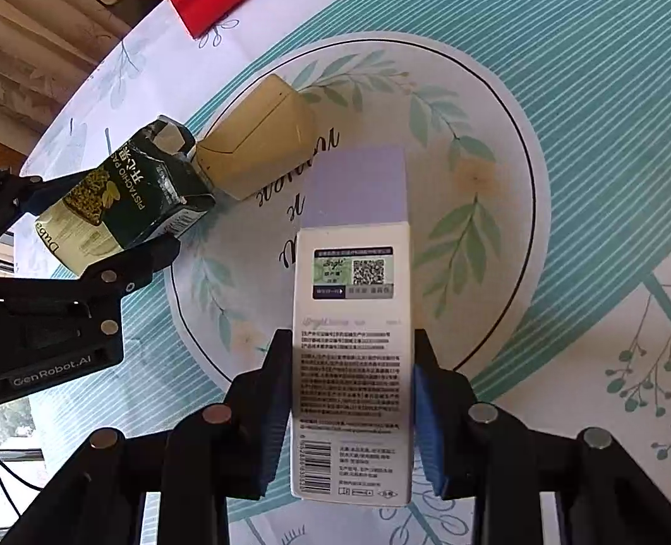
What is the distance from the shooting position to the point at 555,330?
0.422 feet

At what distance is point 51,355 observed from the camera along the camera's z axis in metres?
0.111

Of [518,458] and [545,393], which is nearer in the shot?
[518,458]

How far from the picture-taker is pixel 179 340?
20.0cm

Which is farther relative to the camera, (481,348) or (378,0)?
(378,0)

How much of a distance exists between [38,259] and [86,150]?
118 mm

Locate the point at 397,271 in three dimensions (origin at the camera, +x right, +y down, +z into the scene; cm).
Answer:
(1.7, 0.0, 10.8)

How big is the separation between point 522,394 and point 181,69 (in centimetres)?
30.5

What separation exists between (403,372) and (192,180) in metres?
0.130

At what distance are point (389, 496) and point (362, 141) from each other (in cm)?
14.9

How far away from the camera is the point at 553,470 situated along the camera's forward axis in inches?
2.57

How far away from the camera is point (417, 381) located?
0.328ft

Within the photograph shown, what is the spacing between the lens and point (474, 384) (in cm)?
13.8

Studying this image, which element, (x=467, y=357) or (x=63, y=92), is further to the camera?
(x=63, y=92)

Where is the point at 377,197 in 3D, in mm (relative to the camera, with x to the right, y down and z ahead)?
(13, -22, 115)

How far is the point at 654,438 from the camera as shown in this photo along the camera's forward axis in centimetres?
10.2

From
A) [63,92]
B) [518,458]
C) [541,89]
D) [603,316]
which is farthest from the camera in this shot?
[63,92]

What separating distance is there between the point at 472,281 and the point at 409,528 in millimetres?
108

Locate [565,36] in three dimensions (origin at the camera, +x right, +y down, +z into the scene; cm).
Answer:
(11.4, -11.4, 14.1)

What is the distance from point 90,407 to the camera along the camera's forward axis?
229mm

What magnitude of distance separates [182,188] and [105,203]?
4.5 cm

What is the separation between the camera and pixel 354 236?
11.3cm

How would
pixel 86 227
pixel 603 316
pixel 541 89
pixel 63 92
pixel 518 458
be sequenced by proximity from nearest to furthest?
pixel 518 458 < pixel 603 316 < pixel 541 89 < pixel 86 227 < pixel 63 92
